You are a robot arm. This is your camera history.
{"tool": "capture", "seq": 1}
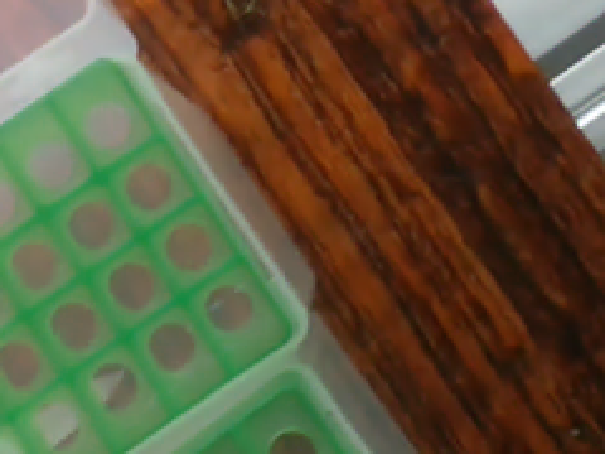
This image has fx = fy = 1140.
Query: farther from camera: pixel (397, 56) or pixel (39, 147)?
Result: pixel (397, 56)
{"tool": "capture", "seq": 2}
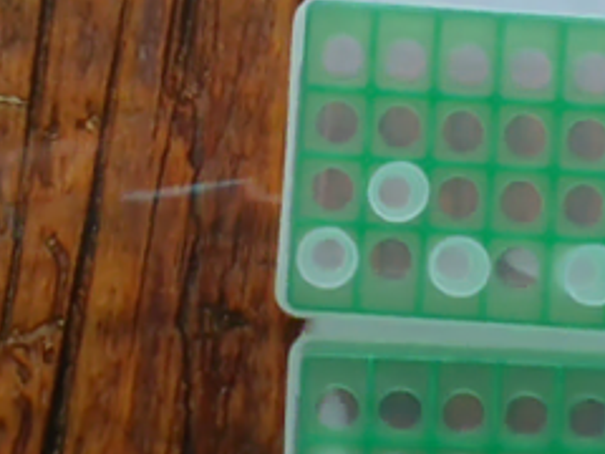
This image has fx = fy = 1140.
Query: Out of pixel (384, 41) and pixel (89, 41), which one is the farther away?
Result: pixel (89, 41)
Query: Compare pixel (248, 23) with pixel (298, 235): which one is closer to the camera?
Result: pixel (298, 235)
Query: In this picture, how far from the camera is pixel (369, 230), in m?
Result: 0.296
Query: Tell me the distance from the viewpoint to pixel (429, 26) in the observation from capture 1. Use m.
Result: 0.405
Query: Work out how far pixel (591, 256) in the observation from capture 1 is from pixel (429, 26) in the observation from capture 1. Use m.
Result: 0.101
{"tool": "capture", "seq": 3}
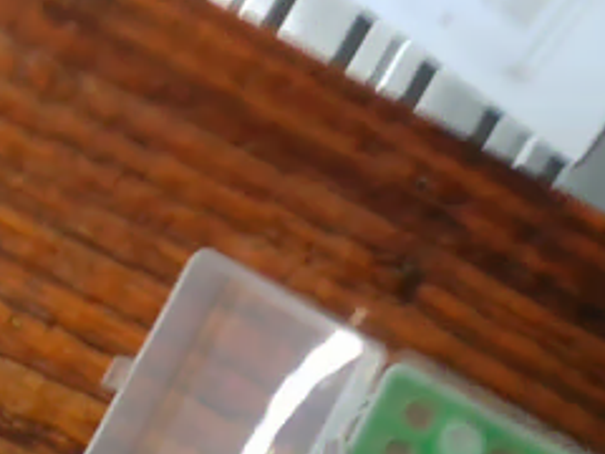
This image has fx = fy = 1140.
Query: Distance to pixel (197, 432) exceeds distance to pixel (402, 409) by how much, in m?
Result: 0.132
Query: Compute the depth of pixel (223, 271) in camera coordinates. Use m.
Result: 0.484
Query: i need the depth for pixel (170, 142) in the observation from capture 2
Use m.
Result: 0.437
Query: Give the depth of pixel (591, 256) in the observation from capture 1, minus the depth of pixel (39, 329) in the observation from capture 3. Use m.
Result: -0.164
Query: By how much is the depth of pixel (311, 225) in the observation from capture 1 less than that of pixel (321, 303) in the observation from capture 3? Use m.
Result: 0.151
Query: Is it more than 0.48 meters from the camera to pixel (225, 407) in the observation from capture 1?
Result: no
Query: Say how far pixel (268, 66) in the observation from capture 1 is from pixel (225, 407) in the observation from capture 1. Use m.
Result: 0.166
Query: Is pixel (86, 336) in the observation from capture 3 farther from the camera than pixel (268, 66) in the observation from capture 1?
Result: yes
